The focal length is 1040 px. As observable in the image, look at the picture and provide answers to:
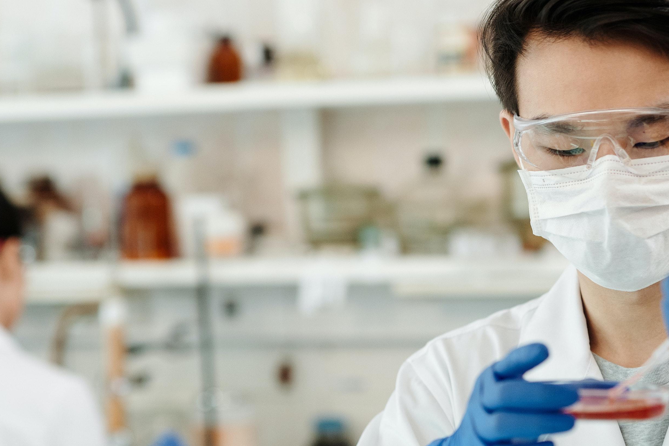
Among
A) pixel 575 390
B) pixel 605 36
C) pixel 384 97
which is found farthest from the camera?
pixel 384 97

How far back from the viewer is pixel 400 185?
2923 millimetres

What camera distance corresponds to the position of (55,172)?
327 cm

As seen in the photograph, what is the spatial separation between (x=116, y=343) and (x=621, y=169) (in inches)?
83.9

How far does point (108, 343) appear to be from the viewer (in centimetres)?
294

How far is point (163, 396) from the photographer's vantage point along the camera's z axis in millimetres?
3104

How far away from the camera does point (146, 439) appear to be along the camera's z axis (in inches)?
120

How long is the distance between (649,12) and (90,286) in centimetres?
223

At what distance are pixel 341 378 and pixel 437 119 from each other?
0.82m

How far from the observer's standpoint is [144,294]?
3205mm

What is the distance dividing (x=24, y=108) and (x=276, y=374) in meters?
1.05

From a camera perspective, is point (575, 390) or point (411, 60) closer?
point (575, 390)

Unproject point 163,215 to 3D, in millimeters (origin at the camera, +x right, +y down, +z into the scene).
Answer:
(-486, -21, 3023)

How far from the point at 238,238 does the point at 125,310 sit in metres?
0.50

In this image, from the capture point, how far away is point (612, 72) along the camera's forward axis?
1.09 meters

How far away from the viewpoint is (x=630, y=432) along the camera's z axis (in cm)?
121

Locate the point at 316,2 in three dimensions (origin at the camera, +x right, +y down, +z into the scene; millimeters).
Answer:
(-48, -616, 2910)

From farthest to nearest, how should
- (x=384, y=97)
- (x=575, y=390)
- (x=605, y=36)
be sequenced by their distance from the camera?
(x=384, y=97), (x=605, y=36), (x=575, y=390)

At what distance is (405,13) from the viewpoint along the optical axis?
2869 mm

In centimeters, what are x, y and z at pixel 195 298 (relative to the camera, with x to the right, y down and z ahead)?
(-41, 23, 316)

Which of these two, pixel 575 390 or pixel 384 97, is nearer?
pixel 575 390

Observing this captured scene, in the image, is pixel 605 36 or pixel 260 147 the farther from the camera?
pixel 260 147

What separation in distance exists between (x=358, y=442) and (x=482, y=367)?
7.1 inches
